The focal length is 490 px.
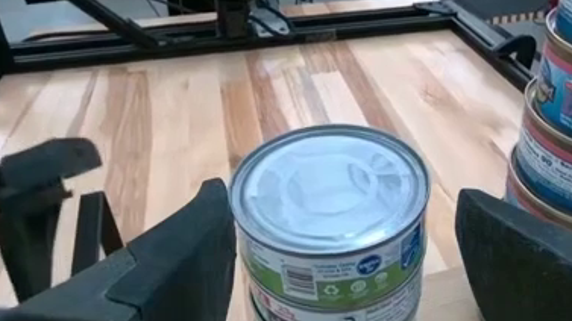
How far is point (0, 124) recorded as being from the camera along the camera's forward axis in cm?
63.1

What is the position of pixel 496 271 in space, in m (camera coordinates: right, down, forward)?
(0.040, 0.021, 0.092)

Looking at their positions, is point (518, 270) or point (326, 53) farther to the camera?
point (326, 53)

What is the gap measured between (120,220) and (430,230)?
0.294 metres

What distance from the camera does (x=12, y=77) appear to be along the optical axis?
731mm

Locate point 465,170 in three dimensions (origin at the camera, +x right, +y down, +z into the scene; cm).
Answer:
(19.3, 1.0, 52.2)

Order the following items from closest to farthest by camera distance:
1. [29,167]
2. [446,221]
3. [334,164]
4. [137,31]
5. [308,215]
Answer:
[308,215] → [334,164] → [29,167] → [446,221] → [137,31]

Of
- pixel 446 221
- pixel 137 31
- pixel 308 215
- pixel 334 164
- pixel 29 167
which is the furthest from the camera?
pixel 137 31

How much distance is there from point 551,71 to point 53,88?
664 mm

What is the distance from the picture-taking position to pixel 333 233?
0.190 meters

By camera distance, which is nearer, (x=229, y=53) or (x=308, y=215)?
(x=308, y=215)

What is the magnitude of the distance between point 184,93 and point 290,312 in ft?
1.686

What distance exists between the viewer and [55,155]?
0.903ft

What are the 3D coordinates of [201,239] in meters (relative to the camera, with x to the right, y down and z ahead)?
(-0.014, 0.013, 0.085)

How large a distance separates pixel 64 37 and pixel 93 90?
181 millimetres

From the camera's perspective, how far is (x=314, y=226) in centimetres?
19.4

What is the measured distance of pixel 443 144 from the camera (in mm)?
561

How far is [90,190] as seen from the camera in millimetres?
525

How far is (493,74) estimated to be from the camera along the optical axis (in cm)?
68.6

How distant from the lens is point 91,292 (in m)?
0.063

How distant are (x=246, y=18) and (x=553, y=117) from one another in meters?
0.623

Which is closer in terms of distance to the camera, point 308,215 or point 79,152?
point 308,215

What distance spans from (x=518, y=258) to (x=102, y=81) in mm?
712
